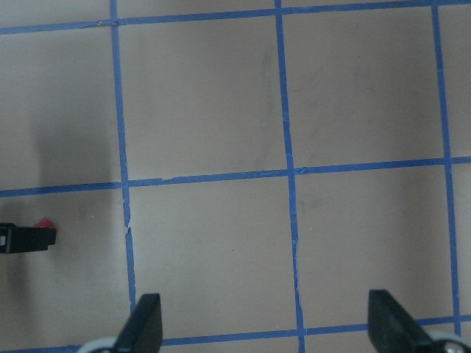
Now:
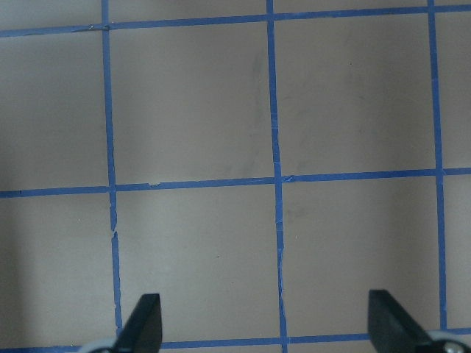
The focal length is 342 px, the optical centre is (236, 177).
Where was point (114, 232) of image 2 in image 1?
[128, 227]
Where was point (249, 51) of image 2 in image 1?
[259, 45]
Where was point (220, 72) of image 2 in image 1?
[231, 66]
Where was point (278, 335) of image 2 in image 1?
[295, 327]
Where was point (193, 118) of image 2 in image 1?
[205, 112]
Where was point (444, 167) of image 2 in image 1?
[451, 156]
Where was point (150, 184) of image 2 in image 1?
[163, 179]
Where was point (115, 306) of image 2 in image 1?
[130, 303]
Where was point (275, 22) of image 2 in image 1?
[283, 16]
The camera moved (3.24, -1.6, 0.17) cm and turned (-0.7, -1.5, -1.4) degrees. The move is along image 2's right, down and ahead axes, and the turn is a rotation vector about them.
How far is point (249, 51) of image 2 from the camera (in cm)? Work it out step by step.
In image 1: (259, 45)
Lens distortion: small
Corrected for the turn = (259, 45) rotated by (0.7, 1.5, 1.4) degrees = (271, 41)
Shift in x = 271 − 249 = 22 px
Pixels from centre = 271 − 236 = 35 px
Depth = (focal length × move right − pixels from centre × move ahead) / shift = (342 × 3.24 − 35 × 0.17) / 22 = (1108.08 − 5.95) / 22 = 1102.13 / 22 = 50.1 cm
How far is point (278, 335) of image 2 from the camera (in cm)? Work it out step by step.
In image 1: (295, 327)
Lens distortion: small
Corrected for the turn = (295, 327) rotated by (0.7, 1.5, 1.4) degrees = (300, 324)
Shift in x = 300 − 278 = 22 px
Pixels from centre = 300 − 236 = 64 px
Depth = (focal length × move right − pixels from centre × move ahead) / shift = (342 × 3.24 − 64 × 0.17) / 22 = (1108.08 − 10.88) / 22 = 1097.2 / 22 = 49.9 cm
